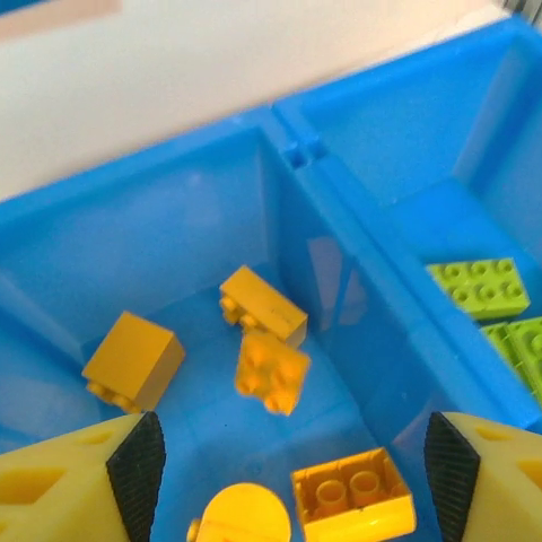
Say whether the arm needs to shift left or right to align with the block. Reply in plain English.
Horizontally, the block is offset from the gripper to the left.
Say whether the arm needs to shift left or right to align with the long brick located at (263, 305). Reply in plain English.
Horizontally, the long brick located at (263, 305) is offset from the gripper to the left.
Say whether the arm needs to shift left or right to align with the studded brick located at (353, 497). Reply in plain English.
Horizontally, the studded brick located at (353, 497) is offset from the gripper to the right.
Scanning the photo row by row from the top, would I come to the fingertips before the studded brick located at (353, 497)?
Yes.
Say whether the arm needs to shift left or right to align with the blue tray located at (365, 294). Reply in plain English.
Horizontally, the blue tray is offset from the gripper to the right.
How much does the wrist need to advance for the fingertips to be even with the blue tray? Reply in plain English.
Only counting the approach direction, the blue tray is forward of the fingertip plane by 0.080 meters.
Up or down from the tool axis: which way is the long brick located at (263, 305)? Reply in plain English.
To aim directly at the long brick located at (263, 305), the end effector must shift, in its own frame, down.
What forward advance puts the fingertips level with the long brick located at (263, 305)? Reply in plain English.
The gripper's remaining advance to be level with the long brick located at (263, 305) is 0.137 meters.
